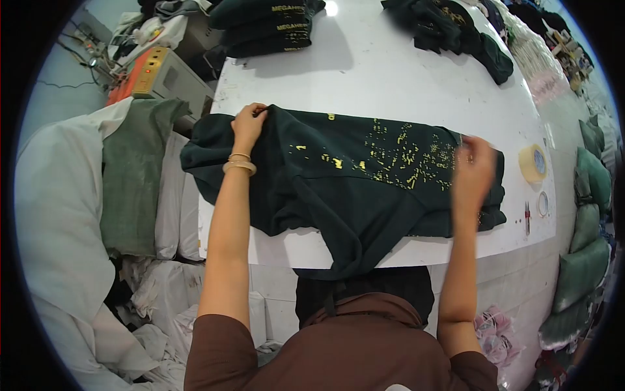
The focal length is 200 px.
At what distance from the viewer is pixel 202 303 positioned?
0.723 ft

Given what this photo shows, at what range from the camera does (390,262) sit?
0.400 m

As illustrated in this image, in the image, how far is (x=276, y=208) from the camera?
410 mm

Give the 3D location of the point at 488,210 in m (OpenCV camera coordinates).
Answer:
(0.401, 0.036, 0.356)

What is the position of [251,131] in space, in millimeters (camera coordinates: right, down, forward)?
(-147, -132, 386)

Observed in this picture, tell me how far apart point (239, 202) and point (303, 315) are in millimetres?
325

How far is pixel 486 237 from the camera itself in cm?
38.7

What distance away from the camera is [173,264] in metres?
0.749

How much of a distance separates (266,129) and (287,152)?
10.5cm

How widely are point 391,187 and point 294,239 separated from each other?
232 mm

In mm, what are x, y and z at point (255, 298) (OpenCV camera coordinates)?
(-424, 652, 1098)

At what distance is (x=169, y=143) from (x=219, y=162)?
30.39 inches

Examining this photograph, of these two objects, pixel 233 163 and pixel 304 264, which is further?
pixel 304 264

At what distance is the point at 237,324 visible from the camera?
203mm

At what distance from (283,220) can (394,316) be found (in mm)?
317

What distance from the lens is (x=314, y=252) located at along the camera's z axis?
1.371 ft

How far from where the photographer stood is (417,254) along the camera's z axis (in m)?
0.398

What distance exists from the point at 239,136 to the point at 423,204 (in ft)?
1.332

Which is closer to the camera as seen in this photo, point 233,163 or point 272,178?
point 233,163

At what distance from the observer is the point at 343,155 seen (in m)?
0.397
